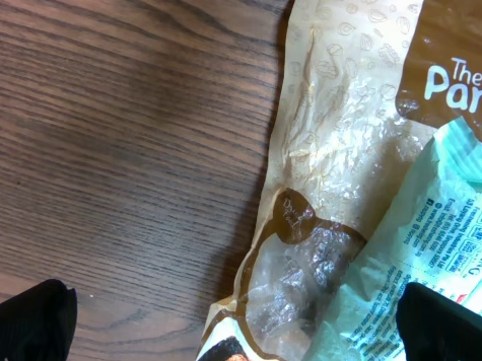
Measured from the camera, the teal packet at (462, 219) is 9.2 centimetres away.
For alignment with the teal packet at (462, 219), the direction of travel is right.
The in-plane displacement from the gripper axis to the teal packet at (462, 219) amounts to 6.7 centimetres to the right and 2.3 centimetres up.
